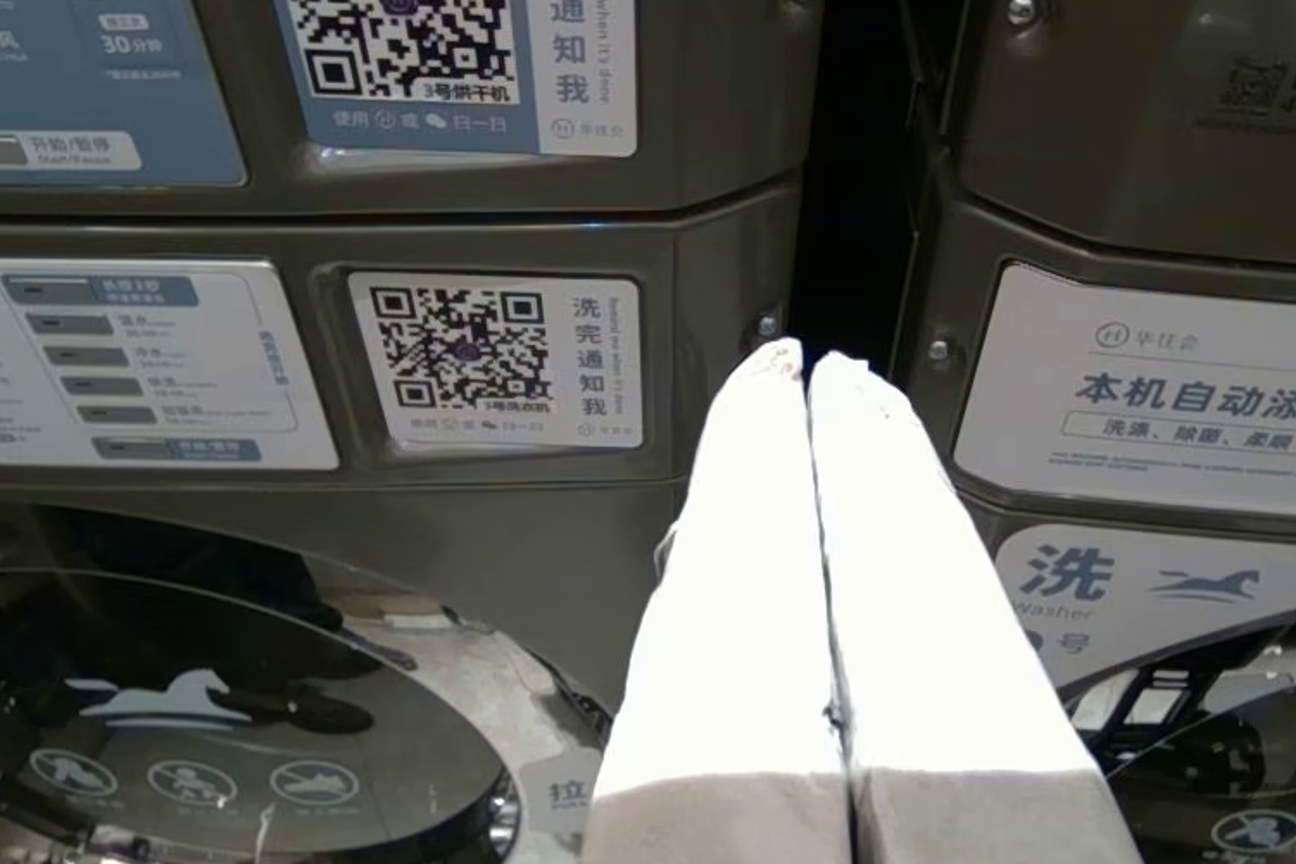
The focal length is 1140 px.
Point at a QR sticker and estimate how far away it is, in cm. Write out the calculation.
Position in the image: (494, 359)
Edge pixels: (370, 365), (641, 359)
Size in pixels = sqrt((641 - 370)^2 + (365 - 359)^2) = 271 px
Physical size: about 10.0 cm
Distance from the camera = focal length * physical size / size in pixels = 1140 * 10.0 / 271 = 42.1 cm
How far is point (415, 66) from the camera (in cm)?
32.4
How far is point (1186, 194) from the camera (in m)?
0.340
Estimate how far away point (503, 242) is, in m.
0.372
